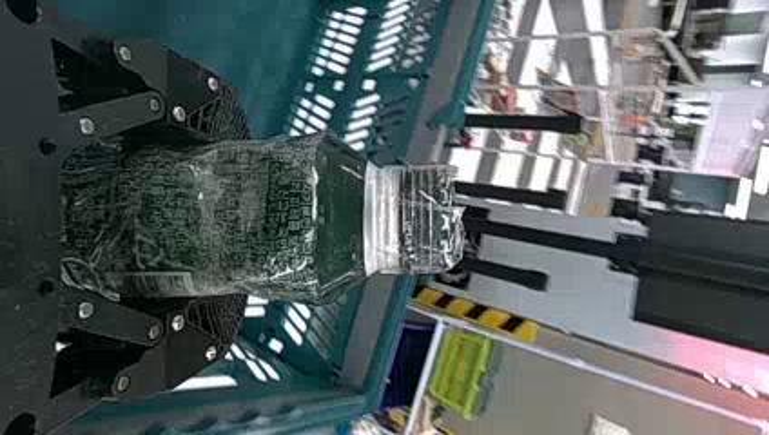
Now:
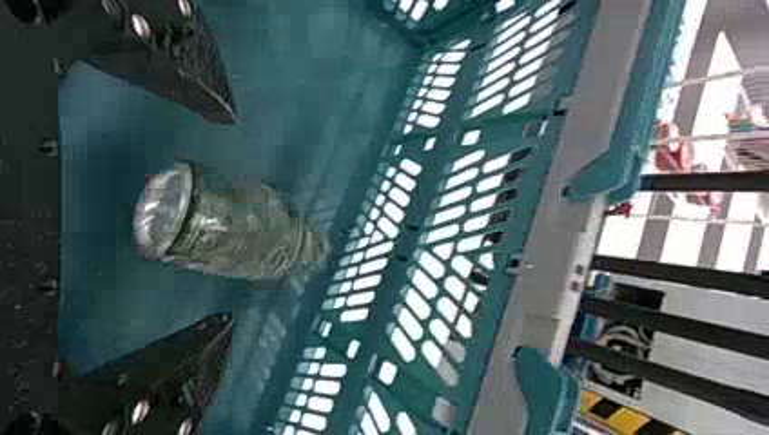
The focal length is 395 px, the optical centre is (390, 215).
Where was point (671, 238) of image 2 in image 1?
[500, 166]
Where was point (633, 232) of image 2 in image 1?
[474, 161]
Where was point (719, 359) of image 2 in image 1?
[520, 255]
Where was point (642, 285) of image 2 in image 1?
[476, 204]
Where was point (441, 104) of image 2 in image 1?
[347, 57]
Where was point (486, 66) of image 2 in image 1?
[378, 33]
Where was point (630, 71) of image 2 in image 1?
[462, 57]
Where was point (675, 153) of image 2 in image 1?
[504, 97]
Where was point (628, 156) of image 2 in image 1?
[458, 106]
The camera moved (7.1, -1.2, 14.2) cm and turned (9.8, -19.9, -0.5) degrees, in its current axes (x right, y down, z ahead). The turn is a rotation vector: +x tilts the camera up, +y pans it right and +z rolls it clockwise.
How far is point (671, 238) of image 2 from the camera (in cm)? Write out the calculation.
Same point in image 1: (500, 166)
Lens distortion: small
Without the rotation = (500, 166) rotated by (-9.8, 19.9, 0.5) degrees = (670, 234)
Disparity in y = 234 − 238 = -4 px, too small to triangulate
Estimated depth ≈ 244.3 cm
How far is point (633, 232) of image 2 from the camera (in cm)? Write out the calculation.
Same point in image 1: (474, 161)
Lens distortion: small
Without the rotation = (474, 161) rotated by (-9.8, 19.9, 0.5) degrees = (635, 228)
Disparity in y = 228 − 232 = -4 px, too small to triangulate
Estimated depth ≈ 223.1 cm
